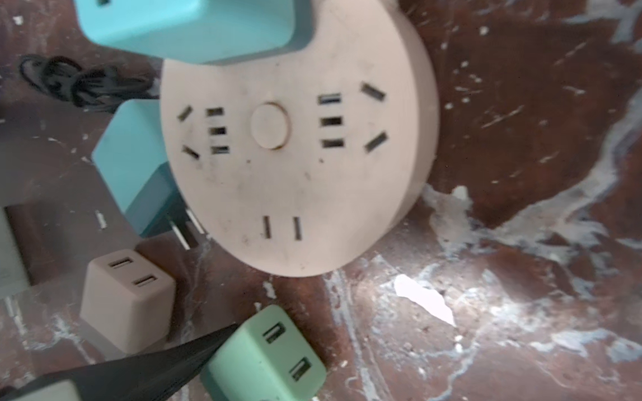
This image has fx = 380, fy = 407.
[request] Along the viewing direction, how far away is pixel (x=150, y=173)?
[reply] 16.5 cm
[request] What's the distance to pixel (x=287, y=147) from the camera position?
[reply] 12.9 cm
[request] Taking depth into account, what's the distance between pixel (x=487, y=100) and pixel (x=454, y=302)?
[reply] 7.1 cm
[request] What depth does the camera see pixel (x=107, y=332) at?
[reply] 20.5 cm
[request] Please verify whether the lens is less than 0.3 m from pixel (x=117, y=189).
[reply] Yep
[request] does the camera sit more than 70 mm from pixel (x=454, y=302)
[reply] Yep
